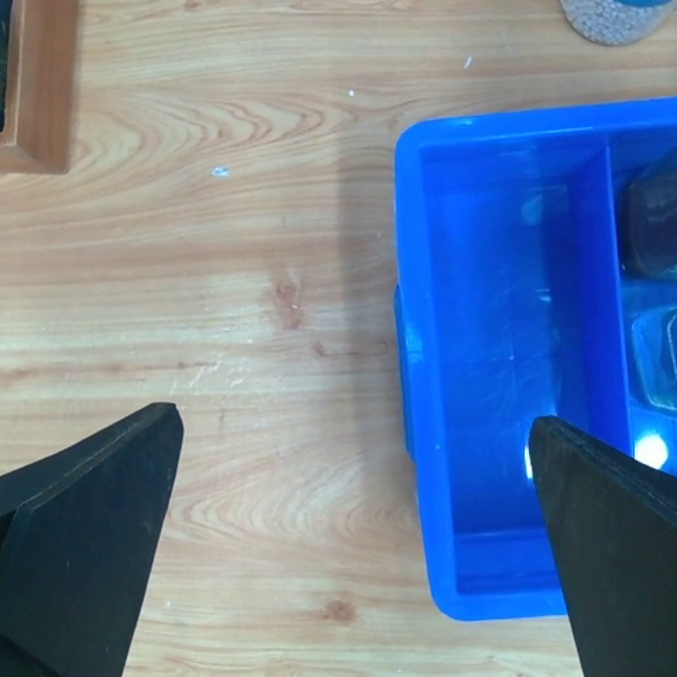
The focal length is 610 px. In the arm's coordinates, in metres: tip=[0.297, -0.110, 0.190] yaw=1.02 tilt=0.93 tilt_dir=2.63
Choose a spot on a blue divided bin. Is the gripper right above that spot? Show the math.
Blue divided bin: pixel (516, 295)
Going straight down, the gripper lands at: (376, 398)
Gap right in the picture ≈ 0.073 m
Gap up in the picture ≈ 0.054 m
Picture right, in the arm's axes = (cos(yaw), sin(yaw)) = (cos(1.02), sin(1.02)) = (0.523, 0.852)
Picture up, in the arm's axes = (-sin(yaw), cos(yaw)) = (-0.852, 0.523)
Move = gap right × picture right + gap up × picture up = 0.073 × (0.523, 0.852) + 0.054 × (-0.852, 0.523) = (-0.008, 0.090) m
Goal = tip + move = (0.297, -0.110) + (-0.008, 0.090) = (0.289, -0.020) m
Length of the move = √((-0.008)² + 0.090²) = 0.090 m
Lined up (within 0.02 m)? 0.090 ≥ 0.02, so no
